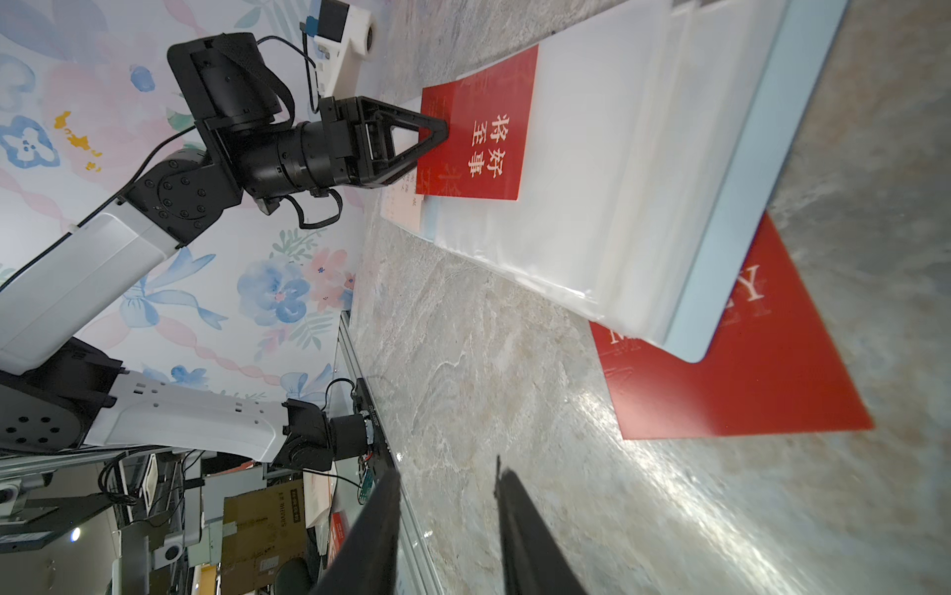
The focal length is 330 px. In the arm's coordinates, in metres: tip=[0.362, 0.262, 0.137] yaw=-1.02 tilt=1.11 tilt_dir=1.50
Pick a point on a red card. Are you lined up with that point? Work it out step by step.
Red card: pixel (770, 383)
Spot straight below the gripper: (679, 423)
Offset right in the image ≈ 0.035 m
Offset up in the image ≈ 0.023 m
Image right, in the arm's axes = (cos(yaw), sin(yaw)) = (cos(-1.02), sin(-1.02)) = (0.523, -0.852)
Image up, in the arm's axes = (-sin(yaw), cos(yaw)) = (0.852, 0.523)
Move = offset right · image right + offset up · image up = 0.035 · (0.523, -0.852) + 0.023 · (0.852, 0.523) = (0.038, -0.018) m
New position = tip + move = (0.362, 0.262) + (0.038, -0.018) = (0.400, 0.244) m
Distance to move = √(0.038² + (-0.018)²) = 0.042 m
Lined up (within 0.02 m)? 0.042 ≥ 0.02, so no
